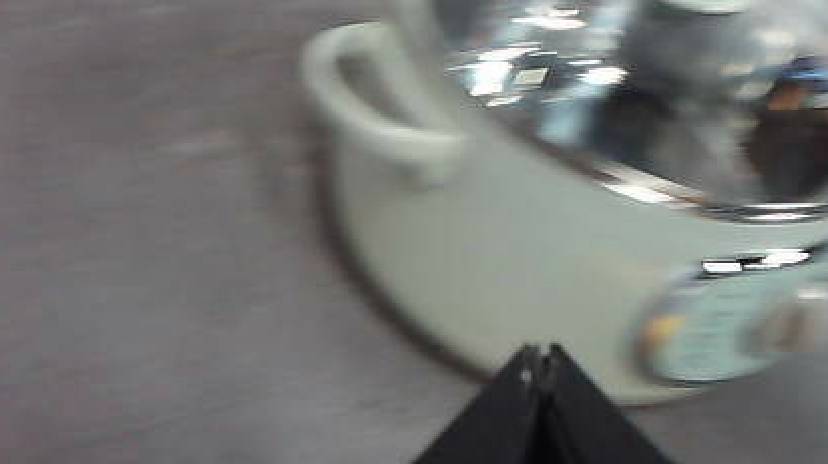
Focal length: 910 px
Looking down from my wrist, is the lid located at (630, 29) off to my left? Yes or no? No.
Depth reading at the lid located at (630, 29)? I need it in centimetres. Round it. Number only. 41
